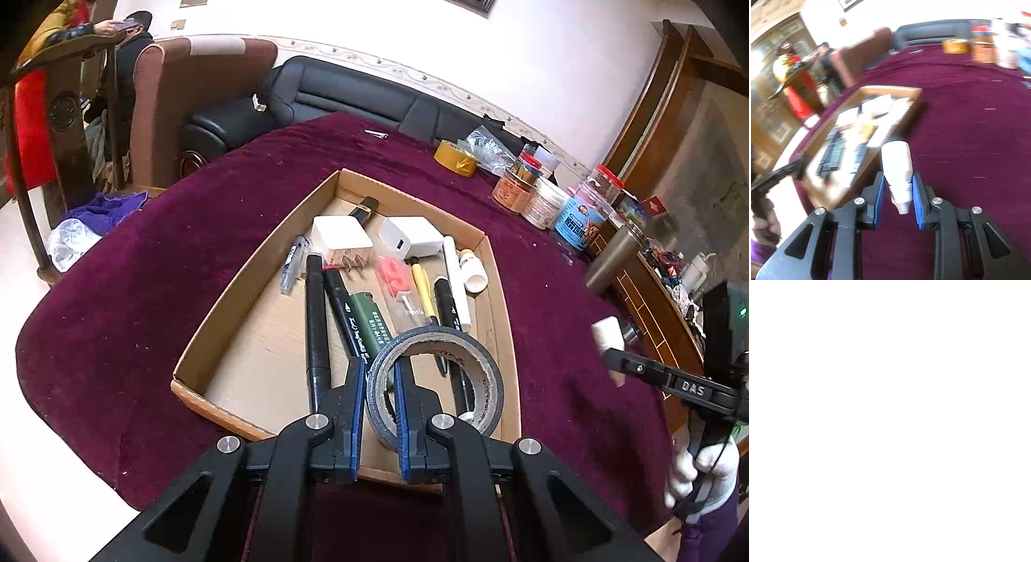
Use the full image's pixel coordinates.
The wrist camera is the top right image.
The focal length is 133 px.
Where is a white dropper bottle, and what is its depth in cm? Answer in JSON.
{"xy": [898, 166], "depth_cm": 11.0}
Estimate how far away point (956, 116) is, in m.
0.235
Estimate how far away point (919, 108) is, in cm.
27.9
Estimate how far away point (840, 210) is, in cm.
6.6
